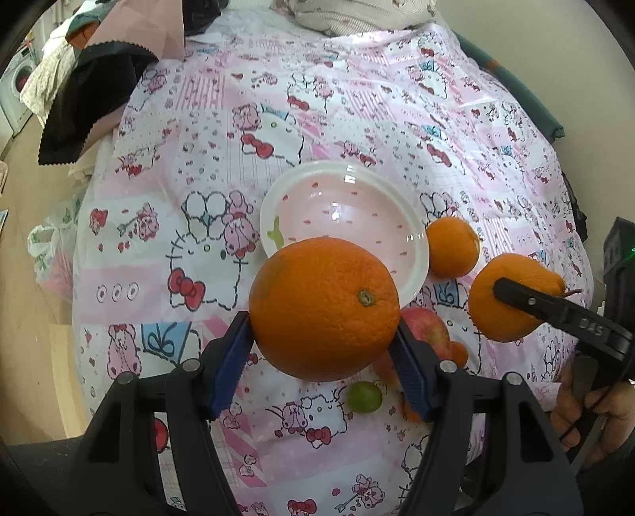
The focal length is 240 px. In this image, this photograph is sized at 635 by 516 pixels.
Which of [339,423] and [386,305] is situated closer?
[386,305]

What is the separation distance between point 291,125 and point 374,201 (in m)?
0.18

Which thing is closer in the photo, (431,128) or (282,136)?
(282,136)

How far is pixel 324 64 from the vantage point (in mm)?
454

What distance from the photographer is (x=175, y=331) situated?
18.4 centimetres

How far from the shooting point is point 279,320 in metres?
0.09

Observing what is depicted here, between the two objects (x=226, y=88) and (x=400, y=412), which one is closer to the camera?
(x=400, y=412)

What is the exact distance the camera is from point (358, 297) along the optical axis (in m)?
0.09

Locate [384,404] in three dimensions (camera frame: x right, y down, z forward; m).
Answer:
(0.067, 0.153, 0.210)

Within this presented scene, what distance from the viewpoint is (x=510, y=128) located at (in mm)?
494

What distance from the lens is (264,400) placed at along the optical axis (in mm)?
184

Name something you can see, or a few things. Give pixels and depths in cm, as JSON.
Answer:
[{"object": "empty pink-and-white plastic bowl", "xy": [417, 232], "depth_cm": 29.3}, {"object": "apple", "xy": [427, 328], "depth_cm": 19.5}, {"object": "smooth round orange", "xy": [324, 308], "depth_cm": 8.3}]

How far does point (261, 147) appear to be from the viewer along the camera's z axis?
0.30 meters

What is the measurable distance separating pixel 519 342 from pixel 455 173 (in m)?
0.32

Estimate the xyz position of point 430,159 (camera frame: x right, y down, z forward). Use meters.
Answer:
(0.202, -0.173, 0.388)

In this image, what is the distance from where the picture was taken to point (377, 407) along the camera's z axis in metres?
0.19

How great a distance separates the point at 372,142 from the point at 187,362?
40.5 centimetres

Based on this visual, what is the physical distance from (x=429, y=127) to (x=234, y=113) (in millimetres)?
392
